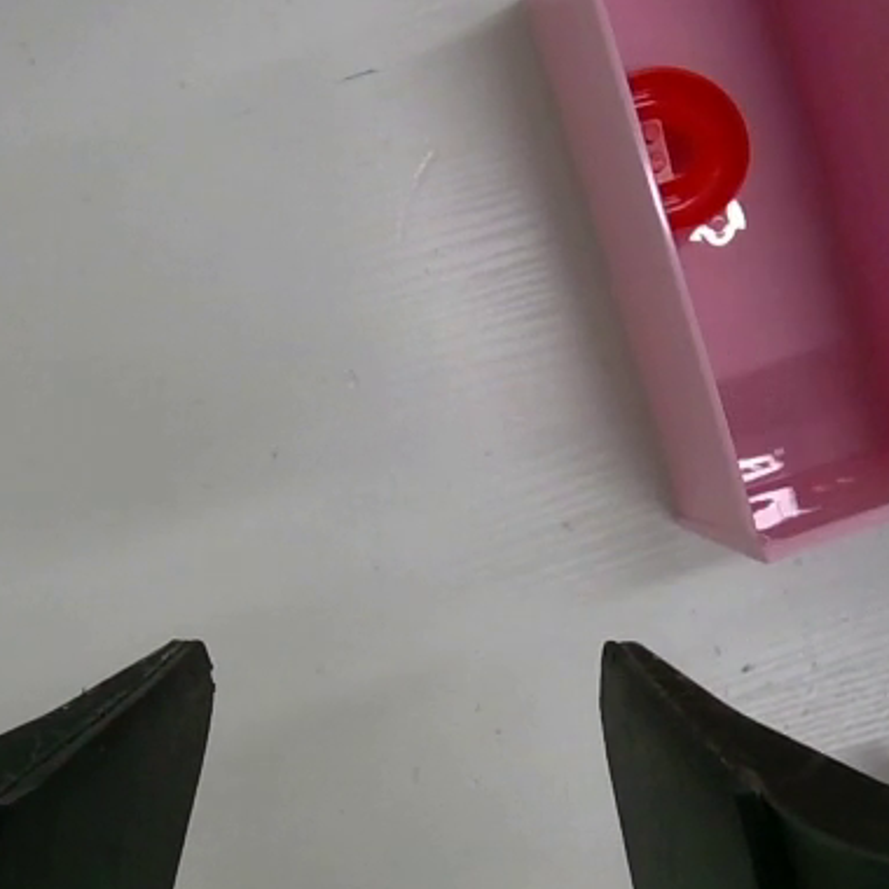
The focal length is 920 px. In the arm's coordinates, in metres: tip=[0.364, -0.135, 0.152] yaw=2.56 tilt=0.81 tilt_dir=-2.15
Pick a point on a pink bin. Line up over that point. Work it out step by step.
Pink bin: at (836, 361)
Going straight down, the gripper lands at: (418, 578)
Error right in the image ≈ 0.127 m
Error up in the image ≈ 0.065 m
Image right, in the arm's axes = (cos(yaw), sin(yaw)) = (cos(2.56), sin(2.56)) = (-0.836, 0.549)
Image up, in the arm's axes = (-sin(yaw), cos(yaw)) = (-0.549, -0.836)
Move = error right × image right + error up × image up = 0.127 × (-0.836, 0.549) + 0.065 × (-0.549, -0.836) = (-0.142, 0.015) m
New position = tip + move = (0.364, -0.135) + (-0.142, 0.015) = (0.222, -0.120) m
Length of the move = √((-0.142)² + 0.015²) = 0.143 m
Lined up to begin with (within 0.02 m)? 0.143 ≥ 0.02, so no
